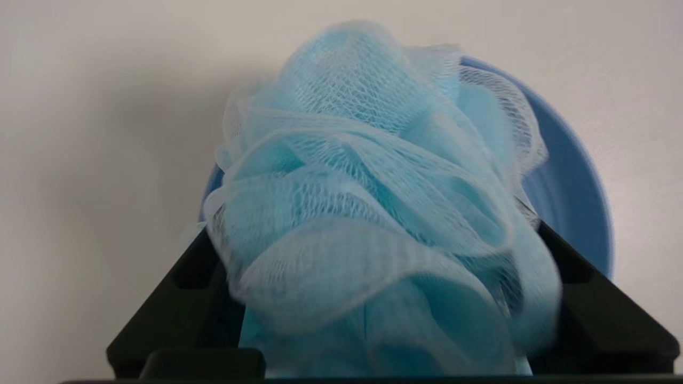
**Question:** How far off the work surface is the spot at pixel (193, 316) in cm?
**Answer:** It's 13.6 cm up.

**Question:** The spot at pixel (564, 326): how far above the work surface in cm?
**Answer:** Its height is 12.8 cm.

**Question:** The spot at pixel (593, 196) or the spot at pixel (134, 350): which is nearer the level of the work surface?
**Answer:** It's the spot at pixel (593, 196).

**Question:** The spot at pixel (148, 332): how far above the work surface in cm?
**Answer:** Its height is 14.0 cm.

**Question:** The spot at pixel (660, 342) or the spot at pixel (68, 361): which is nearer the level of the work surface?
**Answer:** The spot at pixel (68, 361) is lower.

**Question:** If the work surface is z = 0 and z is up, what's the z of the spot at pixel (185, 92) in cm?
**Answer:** Its height is 0.0 cm.

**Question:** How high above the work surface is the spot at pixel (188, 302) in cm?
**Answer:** Its height is 13.3 cm.

